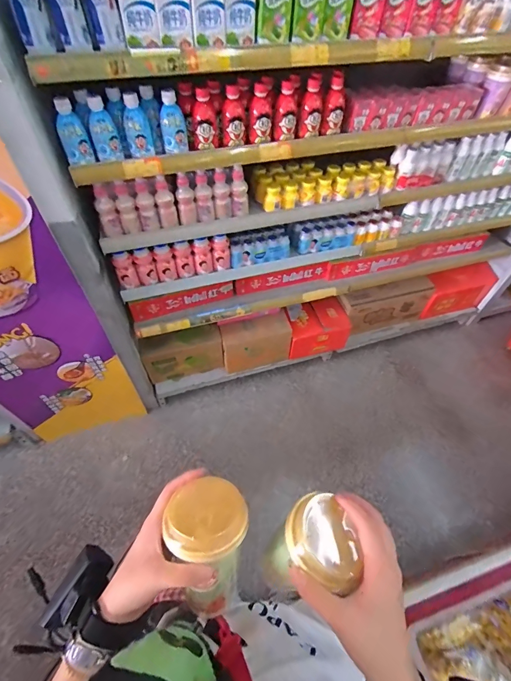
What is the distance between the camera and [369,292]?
157.1 centimetres

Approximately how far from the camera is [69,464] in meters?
1.383

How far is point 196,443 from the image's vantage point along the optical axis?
1581 millimetres

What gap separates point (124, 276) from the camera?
1052 millimetres

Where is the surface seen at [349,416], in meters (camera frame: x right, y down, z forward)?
(0.451, 0.363, 1.606)

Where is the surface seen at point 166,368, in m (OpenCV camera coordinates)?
(-0.389, 0.121, 1.475)

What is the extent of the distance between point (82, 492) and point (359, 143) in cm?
161.1

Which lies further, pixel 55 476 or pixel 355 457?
pixel 355 457

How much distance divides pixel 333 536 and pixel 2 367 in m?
1.170

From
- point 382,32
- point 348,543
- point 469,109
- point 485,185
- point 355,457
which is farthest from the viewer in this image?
point 355,457

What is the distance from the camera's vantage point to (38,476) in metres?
1.346

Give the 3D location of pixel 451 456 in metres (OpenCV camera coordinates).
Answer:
(0.896, 0.532, 1.541)

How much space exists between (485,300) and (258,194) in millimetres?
1447

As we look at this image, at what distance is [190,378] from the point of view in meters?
1.543

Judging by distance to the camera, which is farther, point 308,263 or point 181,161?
point 308,263

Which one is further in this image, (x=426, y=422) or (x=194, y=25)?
(x=426, y=422)

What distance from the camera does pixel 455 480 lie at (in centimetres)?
150.3

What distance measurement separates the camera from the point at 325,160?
44.17 inches

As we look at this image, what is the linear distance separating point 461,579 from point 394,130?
43.89 inches

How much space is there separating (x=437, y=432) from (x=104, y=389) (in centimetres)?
150.1

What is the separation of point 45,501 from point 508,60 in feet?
7.027

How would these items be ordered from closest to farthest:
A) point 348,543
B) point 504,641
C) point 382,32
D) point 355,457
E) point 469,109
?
point 348,543 → point 504,641 → point 382,32 → point 469,109 → point 355,457

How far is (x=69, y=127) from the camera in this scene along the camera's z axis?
720 millimetres
